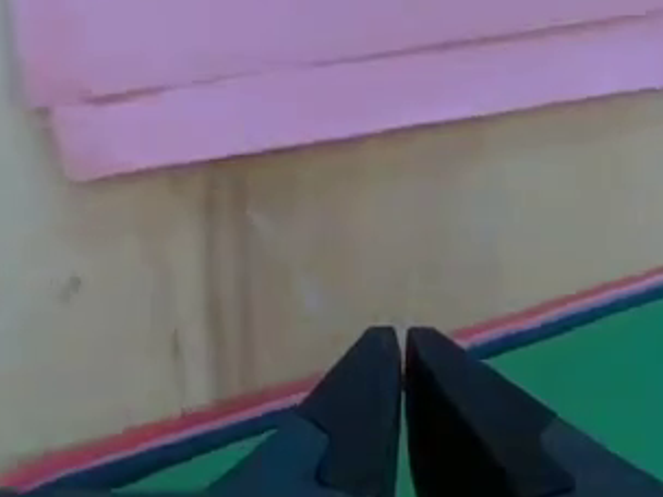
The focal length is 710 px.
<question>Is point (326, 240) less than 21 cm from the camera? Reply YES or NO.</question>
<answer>YES.</answer>
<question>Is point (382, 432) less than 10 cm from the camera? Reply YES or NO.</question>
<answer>YES.</answer>
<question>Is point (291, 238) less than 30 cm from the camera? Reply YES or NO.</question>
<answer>YES.</answer>
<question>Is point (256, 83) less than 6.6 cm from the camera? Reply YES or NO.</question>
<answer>NO.</answer>
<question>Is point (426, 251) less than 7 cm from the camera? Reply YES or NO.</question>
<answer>NO.</answer>
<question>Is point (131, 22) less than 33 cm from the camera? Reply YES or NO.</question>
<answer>YES.</answer>
